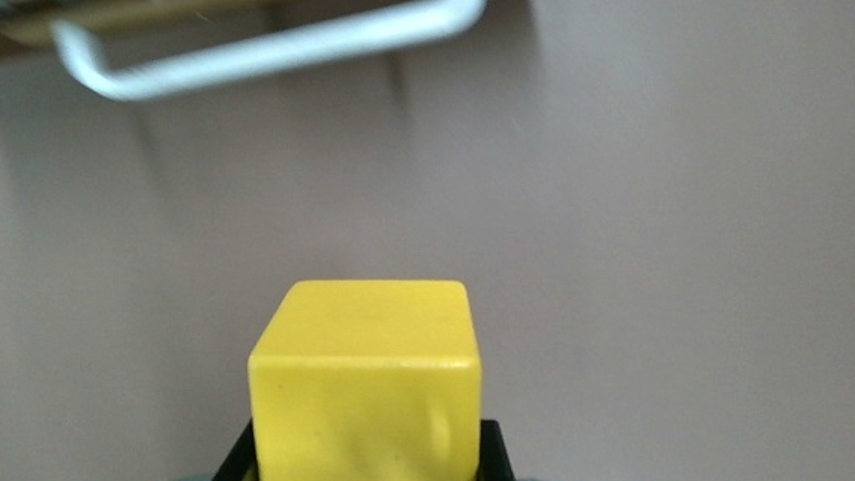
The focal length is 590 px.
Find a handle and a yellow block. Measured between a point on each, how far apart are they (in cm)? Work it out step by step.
Handle: at (445, 14), depth ≈ 23.7 cm
Yellow block: at (364, 368), depth ≈ 12.3 cm
Offset in the image plane ≈ 12.1 cm
Depth offset = 23.7 - 12.3 = 11.4 cm
Straight-line distance = √(offset in the image plane² + depth offset²) = √(12.1² + 11.4²) = 16.6 cm
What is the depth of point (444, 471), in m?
0.127
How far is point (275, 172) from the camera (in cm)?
38.5
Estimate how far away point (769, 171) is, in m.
0.392
